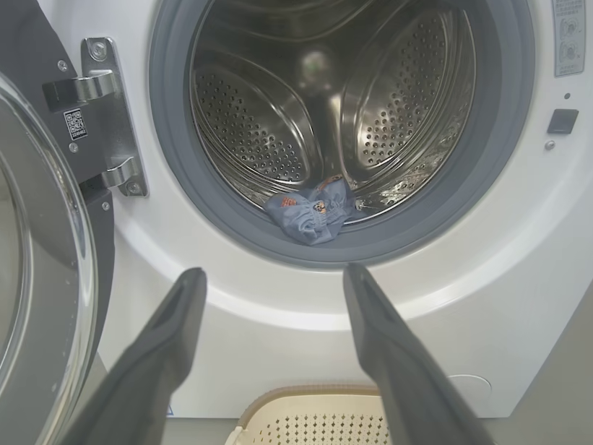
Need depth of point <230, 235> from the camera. ~38.1 cm
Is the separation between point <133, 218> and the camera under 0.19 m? no
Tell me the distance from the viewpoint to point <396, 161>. ~69.7 cm
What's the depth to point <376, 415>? ~45.7 cm
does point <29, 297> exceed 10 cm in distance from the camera yes
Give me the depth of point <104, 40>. ~28.4 cm
